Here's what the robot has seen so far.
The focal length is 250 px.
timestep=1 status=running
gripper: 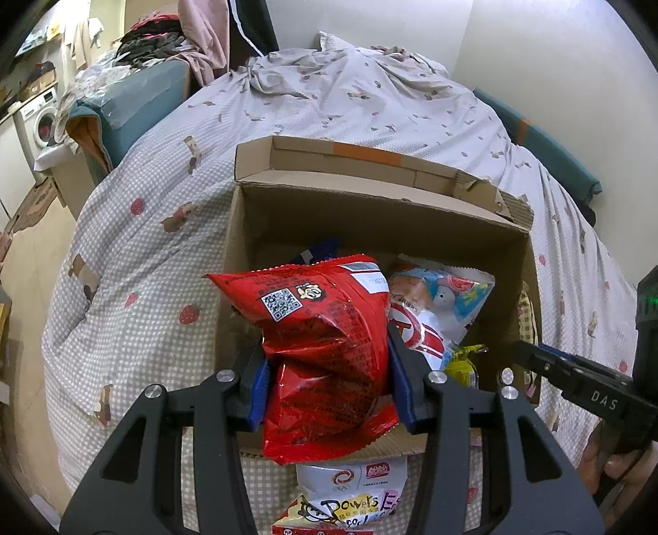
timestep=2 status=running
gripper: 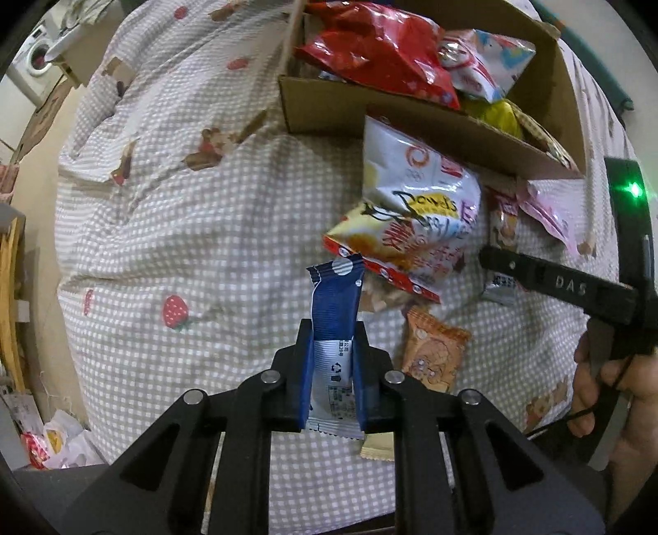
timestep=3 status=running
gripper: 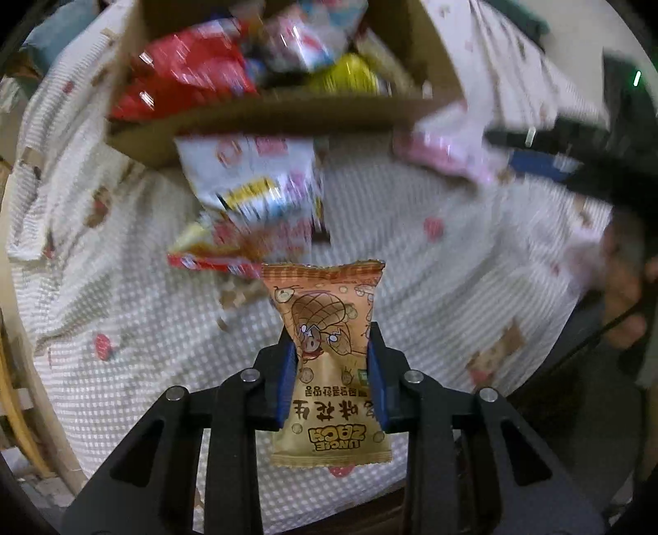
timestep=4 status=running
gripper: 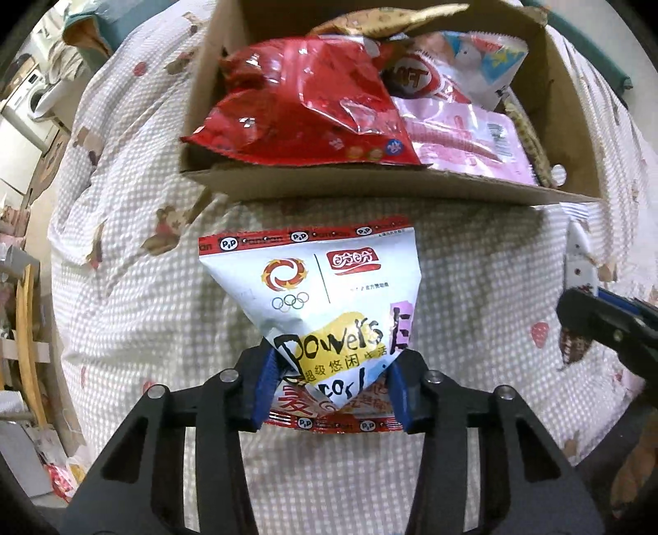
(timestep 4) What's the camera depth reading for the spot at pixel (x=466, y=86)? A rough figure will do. Roughly 124 mm from the viewpoint.
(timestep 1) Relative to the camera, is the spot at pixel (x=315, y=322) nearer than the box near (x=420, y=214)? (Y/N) Y
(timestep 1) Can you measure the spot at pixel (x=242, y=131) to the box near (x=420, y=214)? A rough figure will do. My estimate is 493 mm.
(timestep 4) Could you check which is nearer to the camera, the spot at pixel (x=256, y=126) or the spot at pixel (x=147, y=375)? The spot at pixel (x=256, y=126) is closer to the camera.
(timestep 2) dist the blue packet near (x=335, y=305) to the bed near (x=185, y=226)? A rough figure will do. That's roughly 117 mm.
